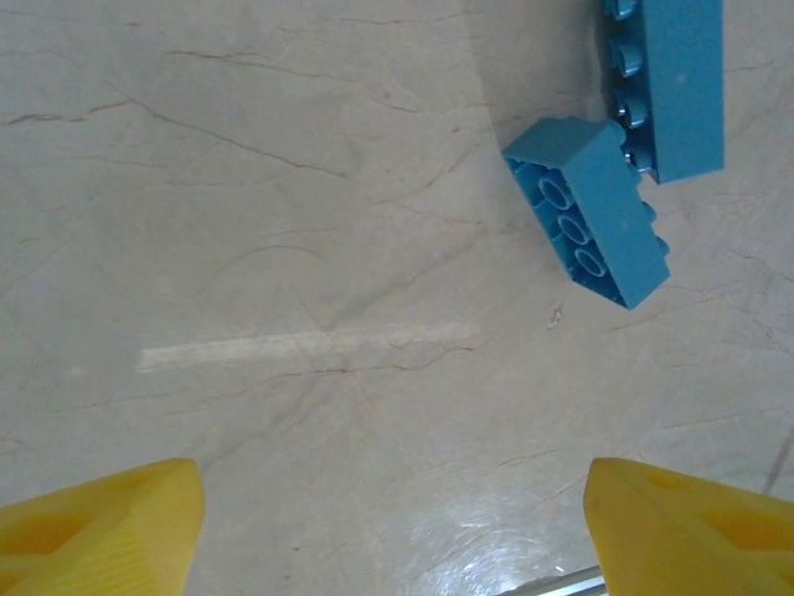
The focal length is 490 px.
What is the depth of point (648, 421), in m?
0.248
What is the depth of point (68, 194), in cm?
12.4
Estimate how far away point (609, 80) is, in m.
0.166
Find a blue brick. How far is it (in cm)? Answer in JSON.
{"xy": [575, 176], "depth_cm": 13.8}
